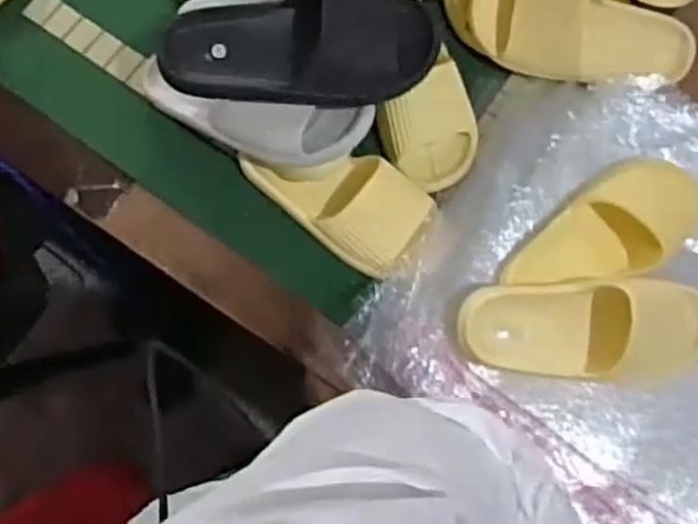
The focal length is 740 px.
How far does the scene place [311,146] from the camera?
737 mm

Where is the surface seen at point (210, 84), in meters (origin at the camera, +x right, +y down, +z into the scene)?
(-0.132, -0.169, 0.690)

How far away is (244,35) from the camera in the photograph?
0.694 meters

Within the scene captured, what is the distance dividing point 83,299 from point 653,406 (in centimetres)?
75.6

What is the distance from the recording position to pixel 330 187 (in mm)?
759

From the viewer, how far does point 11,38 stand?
80.2 cm

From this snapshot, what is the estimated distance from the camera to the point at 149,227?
0.771 metres

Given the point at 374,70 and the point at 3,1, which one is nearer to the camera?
the point at 374,70

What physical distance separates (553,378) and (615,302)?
0.093 metres

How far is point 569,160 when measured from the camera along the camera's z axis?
781 millimetres

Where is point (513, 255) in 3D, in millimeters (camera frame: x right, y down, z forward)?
(167, -9, 769)

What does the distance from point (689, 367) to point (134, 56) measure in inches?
26.16

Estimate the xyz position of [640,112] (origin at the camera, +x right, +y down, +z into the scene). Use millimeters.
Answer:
(308, -161, 792)

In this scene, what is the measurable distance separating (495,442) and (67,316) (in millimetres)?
806

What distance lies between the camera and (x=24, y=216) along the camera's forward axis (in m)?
0.995

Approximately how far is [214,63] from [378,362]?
32.8 centimetres

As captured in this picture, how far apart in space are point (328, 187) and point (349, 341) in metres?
0.158

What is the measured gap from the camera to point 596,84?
2.634ft

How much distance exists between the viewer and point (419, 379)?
741 millimetres
